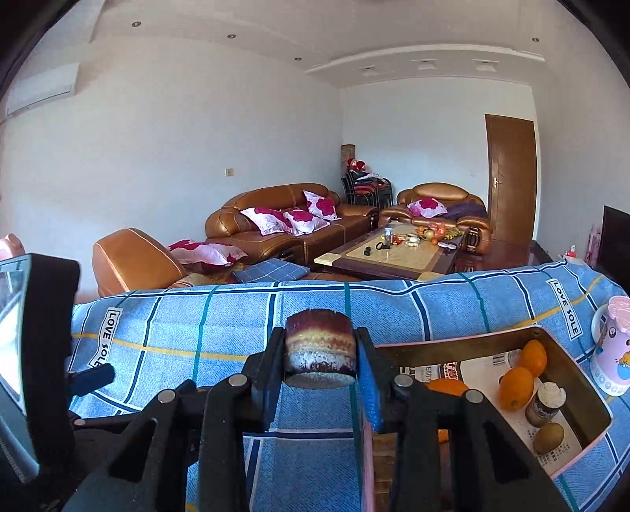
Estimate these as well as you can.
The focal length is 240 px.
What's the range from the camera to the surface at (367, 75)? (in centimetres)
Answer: 312.1 centimetres.
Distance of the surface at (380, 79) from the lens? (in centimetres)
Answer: 322.8 centimetres.
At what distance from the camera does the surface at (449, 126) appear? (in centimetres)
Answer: 304.1 centimetres.
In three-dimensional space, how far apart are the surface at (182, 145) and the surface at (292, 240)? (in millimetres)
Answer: 1491 millimetres.
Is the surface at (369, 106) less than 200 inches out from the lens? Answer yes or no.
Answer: Yes.
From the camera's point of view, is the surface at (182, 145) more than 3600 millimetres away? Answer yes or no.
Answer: No.
